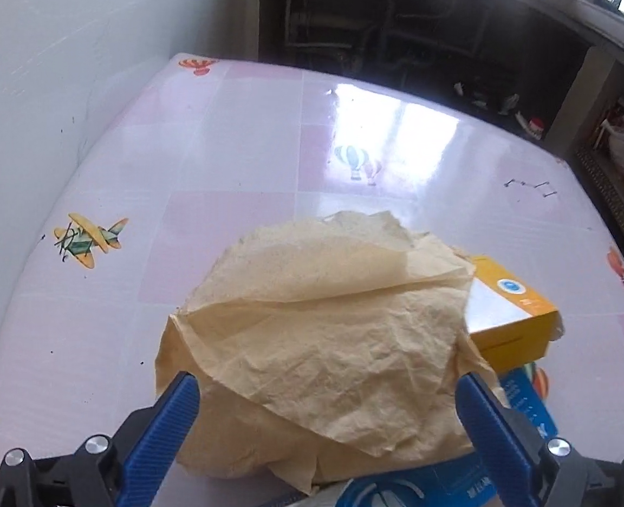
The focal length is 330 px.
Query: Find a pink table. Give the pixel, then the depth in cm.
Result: (x=268, y=151), 28 cm
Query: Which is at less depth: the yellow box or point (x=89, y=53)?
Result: the yellow box
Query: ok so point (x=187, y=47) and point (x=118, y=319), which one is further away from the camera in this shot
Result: point (x=187, y=47)
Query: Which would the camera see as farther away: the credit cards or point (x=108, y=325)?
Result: I can't see the credit cards here.
